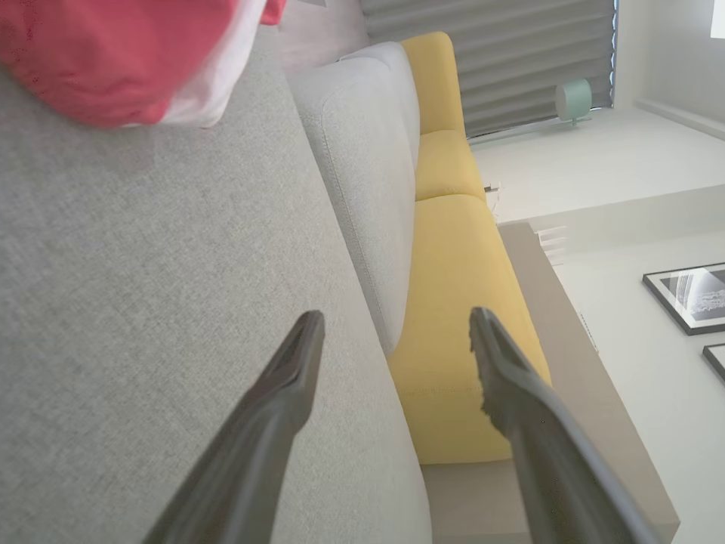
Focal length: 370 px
Of the spot at pixel x=636, y=242 and the spot at pixel x=50, y=76, the more remote from the camera is the spot at pixel x=636, y=242.
Of the spot at pixel x=498, y=208 and the spot at pixel x=693, y=511, the more remote from the camera is the spot at pixel x=498, y=208.
Of the spot at pixel x=23, y=327 and the spot at pixel x=696, y=80, the more remote from the camera is the spot at pixel x=696, y=80.
The spot at pixel x=88, y=464 appears at a camera distance of 13.1cm.
A string stretched from the spot at pixel x=693, y=511 to the spot at pixel x=88, y=464 would measure 139.4cm.
